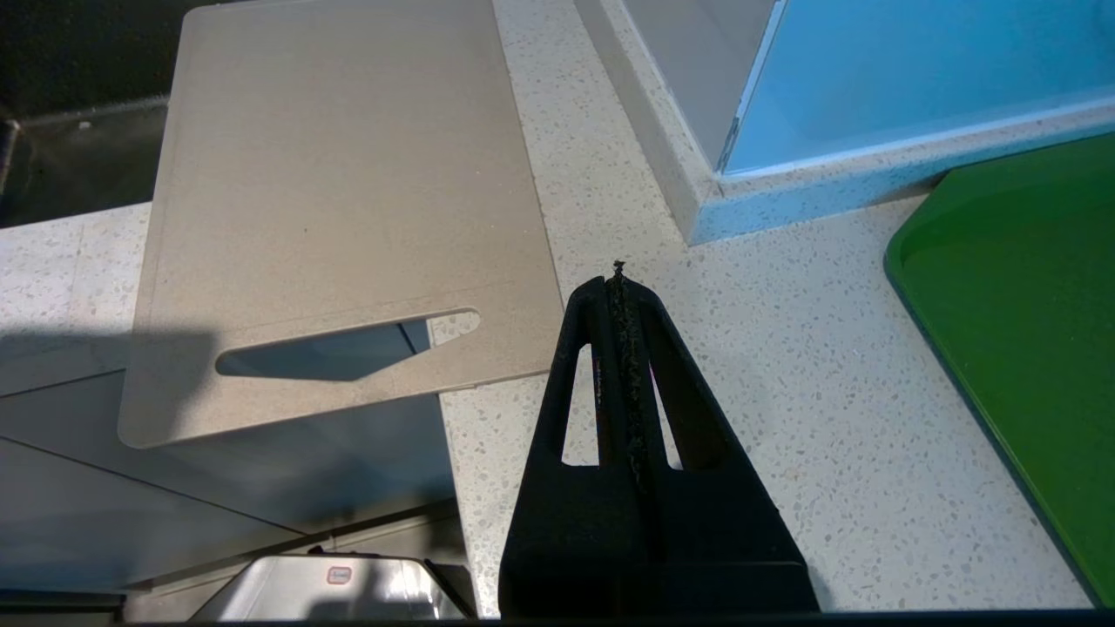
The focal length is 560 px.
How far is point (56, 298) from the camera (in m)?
0.341
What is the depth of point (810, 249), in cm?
36.0
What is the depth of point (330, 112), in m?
0.411
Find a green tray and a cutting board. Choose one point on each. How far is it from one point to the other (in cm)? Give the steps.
Green tray: pixel (1000, 251), depth ≈ 35.7 cm
Cutting board: pixel (346, 216), depth ≈ 36.8 cm
Offset in the image plane ≈ 42.5 cm
Depth offset = 36.8 − 35.7 = 1.1 cm
Straight-line distance = √(offset in the image plane² + depth offset²) = √(42.5² + 1.1²) = 42.5 cm
